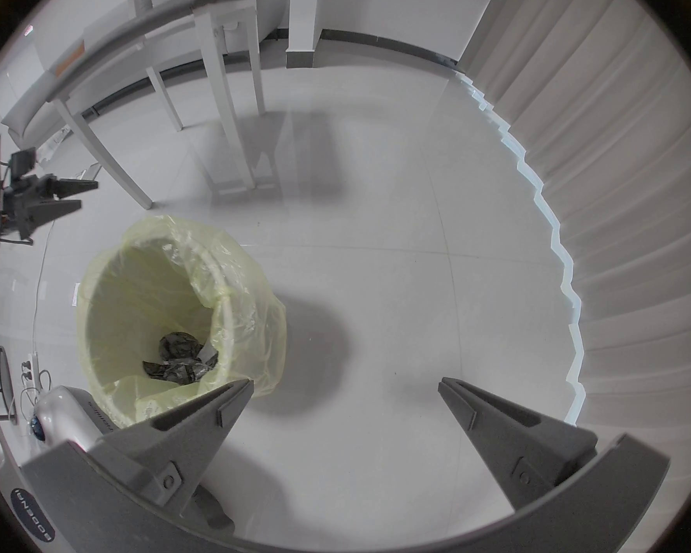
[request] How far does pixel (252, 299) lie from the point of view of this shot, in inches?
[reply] ~6.8 inches.
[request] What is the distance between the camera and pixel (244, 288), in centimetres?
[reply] ~16.6 centimetres.
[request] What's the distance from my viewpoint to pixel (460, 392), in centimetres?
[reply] ~7.5 centimetres.
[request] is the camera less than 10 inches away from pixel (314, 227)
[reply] No.
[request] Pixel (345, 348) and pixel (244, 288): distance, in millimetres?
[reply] ~291 millimetres.
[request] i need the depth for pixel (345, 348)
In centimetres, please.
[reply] ~40.6 centimetres.
